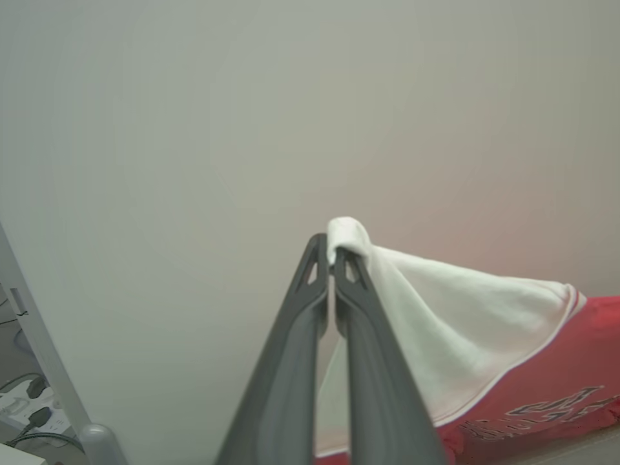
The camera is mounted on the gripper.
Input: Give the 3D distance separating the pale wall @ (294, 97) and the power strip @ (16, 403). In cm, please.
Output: It comes to 82.7 centimetres.
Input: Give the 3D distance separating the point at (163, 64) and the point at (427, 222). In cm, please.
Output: It comes to 26.0 centimetres.
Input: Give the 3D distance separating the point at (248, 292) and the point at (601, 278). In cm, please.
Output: It comes to 39.3 centimetres.
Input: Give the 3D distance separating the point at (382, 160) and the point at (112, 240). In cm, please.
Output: It comes to 25.1 centimetres.
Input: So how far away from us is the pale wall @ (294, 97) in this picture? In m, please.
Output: About 0.248 metres.
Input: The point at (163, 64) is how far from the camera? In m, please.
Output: About 0.232 metres.
